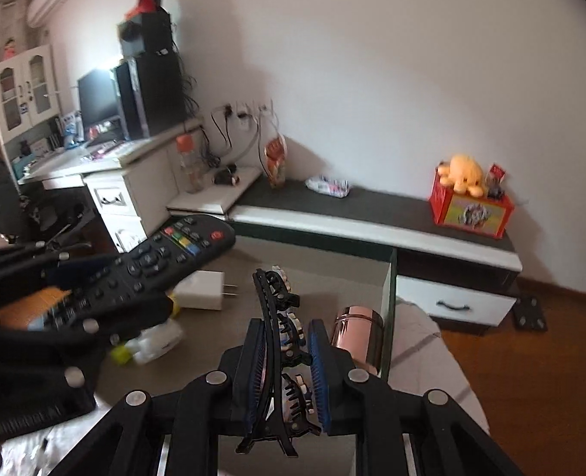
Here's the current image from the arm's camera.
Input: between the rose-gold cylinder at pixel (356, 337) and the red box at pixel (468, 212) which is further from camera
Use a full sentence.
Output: Of the rose-gold cylinder at pixel (356, 337) and the red box at pixel (468, 212), the one sitting further away is the red box.
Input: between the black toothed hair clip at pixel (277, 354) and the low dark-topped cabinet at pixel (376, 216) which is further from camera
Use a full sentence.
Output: Of the black toothed hair clip at pixel (277, 354) and the low dark-topped cabinet at pixel (376, 216), the one sitting further away is the low dark-topped cabinet.
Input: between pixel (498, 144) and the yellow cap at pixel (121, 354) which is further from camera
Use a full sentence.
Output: Of pixel (498, 144) and the yellow cap at pixel (121, 354), the one sitting further away is pixel (498, 144).
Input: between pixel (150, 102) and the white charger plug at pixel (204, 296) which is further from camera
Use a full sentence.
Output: Of pixel (150, 102) and the white charger plug at pixel (204, 296), the one sitting further away is pixel (150, 102).
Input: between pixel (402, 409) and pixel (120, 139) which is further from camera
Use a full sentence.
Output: Of pixel (402, 409) and pixel (120, 139), the one sitting further away is pixel (120, 139).
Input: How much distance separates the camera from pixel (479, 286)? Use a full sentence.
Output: The depth of pixel (479, 286) is 82.6 cm.
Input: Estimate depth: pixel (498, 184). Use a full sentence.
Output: The depth at pixel (498, 184) is 88.9 cm.
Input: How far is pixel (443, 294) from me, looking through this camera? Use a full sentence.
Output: Pixel (443, 294) appears at a camera distance of 88.5 cm.
